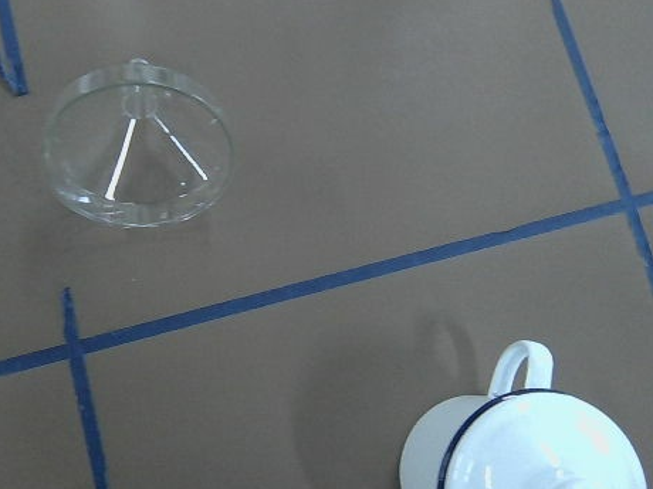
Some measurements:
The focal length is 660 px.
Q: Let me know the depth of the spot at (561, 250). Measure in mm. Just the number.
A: 477
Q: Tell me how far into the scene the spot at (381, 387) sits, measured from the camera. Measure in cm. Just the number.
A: 43.8
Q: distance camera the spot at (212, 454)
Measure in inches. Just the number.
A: 16.3
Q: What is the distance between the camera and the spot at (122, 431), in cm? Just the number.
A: 40.7
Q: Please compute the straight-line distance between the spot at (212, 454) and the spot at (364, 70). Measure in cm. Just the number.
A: 28.6
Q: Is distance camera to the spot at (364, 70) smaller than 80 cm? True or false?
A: True
